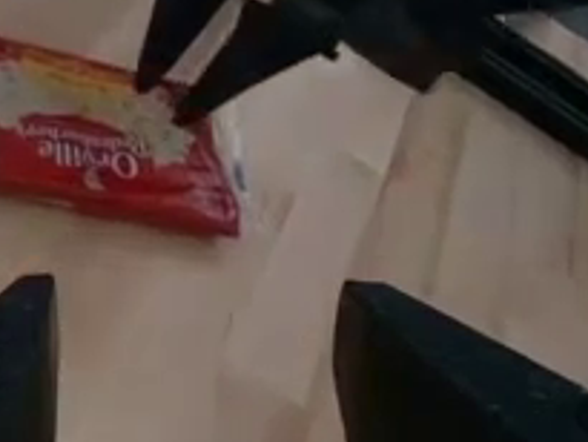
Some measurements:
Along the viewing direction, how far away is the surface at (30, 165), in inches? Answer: 16.3 inches
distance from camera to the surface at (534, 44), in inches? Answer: 30.1 inches
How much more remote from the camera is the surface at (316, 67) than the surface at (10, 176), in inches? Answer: 8.5 inches
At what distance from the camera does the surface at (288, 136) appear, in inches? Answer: 22.0 inches
